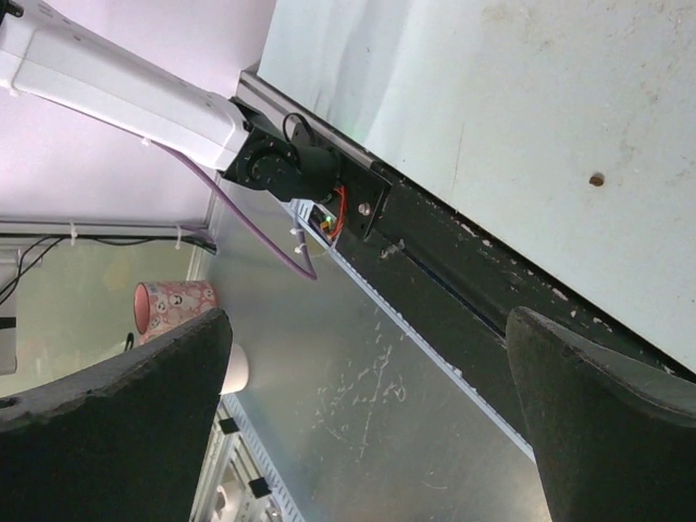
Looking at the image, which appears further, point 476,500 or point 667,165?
point 476,500

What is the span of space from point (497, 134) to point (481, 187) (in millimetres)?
47

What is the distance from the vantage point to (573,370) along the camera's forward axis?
0.096 m

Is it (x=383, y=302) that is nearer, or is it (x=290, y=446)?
(x=383, y=302)

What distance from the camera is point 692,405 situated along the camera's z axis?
0.069m

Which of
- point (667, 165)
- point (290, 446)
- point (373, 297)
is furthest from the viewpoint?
point (290, 446)

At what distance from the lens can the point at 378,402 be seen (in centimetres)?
50.9

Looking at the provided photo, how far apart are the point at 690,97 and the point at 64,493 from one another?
36.5 centimetres

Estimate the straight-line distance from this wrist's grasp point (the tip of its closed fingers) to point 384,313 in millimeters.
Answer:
357

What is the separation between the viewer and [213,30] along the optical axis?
0.704m

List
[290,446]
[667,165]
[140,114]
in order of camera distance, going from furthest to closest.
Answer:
[290,446] > [140,114] > [667,165]

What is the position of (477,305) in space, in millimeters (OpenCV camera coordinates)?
(115, 39, 410)

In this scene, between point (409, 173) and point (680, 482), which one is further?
point (409, 173)

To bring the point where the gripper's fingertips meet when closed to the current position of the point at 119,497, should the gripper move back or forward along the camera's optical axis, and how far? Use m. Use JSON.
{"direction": "back", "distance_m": 0.063}

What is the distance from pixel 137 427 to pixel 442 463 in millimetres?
405

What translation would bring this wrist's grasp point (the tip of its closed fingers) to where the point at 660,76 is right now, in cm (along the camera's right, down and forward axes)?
(20.2, -14.1, 15.0)

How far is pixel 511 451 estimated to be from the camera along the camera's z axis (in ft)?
1.261

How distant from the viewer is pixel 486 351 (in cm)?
40.1

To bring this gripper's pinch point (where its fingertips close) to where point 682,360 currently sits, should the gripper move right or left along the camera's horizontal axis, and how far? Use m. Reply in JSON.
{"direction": "right", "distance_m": 0.211}

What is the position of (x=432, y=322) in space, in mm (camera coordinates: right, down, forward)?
(82, 59, 448)

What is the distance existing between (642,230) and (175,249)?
0.772 metres

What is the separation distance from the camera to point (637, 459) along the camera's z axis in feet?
0.241

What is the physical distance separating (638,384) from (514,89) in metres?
0.355

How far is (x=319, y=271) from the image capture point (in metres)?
0.598

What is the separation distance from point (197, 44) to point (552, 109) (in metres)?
0.554

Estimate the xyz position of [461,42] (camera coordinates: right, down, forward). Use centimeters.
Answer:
(10.5, -20.1, 42.6)

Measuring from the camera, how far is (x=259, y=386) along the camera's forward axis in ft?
2.356
